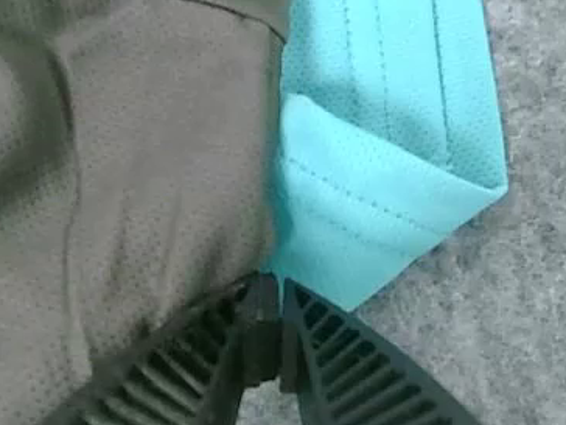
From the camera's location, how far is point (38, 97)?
0.142m

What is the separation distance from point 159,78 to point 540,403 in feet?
0.311

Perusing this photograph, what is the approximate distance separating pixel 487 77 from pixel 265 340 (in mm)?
69

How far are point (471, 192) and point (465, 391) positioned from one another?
0.038m

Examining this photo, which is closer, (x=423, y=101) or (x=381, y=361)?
(x=381, y=361)

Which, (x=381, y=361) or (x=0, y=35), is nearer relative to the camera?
(x=381, y=361)

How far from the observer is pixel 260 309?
121 mm

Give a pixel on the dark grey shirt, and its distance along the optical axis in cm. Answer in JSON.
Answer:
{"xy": [16, 87], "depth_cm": 14.0}

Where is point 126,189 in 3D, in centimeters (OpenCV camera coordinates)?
(-3.1, -0.5, 14.1)

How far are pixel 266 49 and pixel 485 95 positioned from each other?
45 mm

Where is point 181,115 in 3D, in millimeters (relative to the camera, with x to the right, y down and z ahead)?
(-19, -18, 134)

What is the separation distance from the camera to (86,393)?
98mm

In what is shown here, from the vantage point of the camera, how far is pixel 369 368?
10.3 cm

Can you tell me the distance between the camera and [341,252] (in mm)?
138

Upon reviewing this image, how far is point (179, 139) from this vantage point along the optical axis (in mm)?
135

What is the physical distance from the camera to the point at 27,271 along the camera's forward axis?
5.27 inches

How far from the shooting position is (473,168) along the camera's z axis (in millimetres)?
137

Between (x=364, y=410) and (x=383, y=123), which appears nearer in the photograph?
(x=364, y=410)
